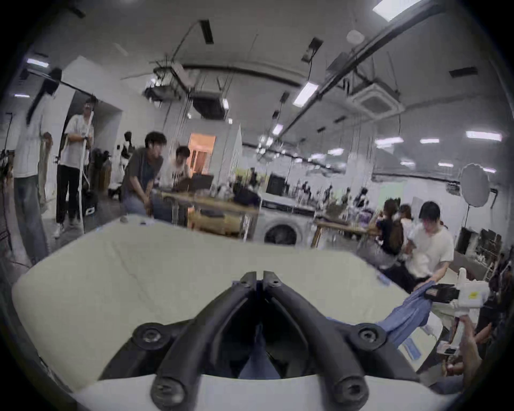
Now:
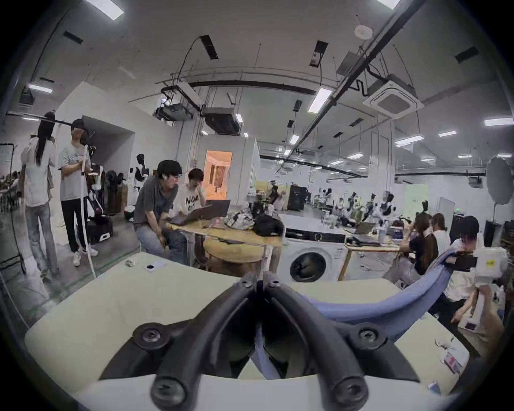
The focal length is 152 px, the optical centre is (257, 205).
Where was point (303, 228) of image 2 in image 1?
[277, 202]
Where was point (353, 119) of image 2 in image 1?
[337, 115]
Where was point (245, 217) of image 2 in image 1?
[226, 189]
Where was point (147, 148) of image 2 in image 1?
[134, 126]
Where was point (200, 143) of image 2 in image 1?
[185, 125]
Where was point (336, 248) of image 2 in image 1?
[306, 222]
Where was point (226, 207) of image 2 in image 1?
[210, 181]
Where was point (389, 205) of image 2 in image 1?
[362, 198]
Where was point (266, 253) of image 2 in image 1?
[243, 225]
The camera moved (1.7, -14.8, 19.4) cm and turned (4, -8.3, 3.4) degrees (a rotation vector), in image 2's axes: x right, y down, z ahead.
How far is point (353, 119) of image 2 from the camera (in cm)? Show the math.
Match in image 1: (337, 115)
Lens distortion: too large to triangulate
Depth ≈ 557.2 cm
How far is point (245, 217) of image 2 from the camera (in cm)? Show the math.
Match in image 1: (226, 189)
Lens distortion: small
With the camera's turn undone = (226, 189) rotated by (-4, 8.3, -3.4) degrees = (248, 201)
Shift in y = 201 − 217 = -16 px
Pixels from centre = 201 − 205 = -4 px
Depth = (focal length × move down − pixels from centre × move ahead) ÷ shift = (152 × (-14.8) − (-4) × 19.4) ÷ (-16) = (-2249.6 − (-77.6)) ÷ (-16) = -2172 ÷ (-16) = 135.8 cm
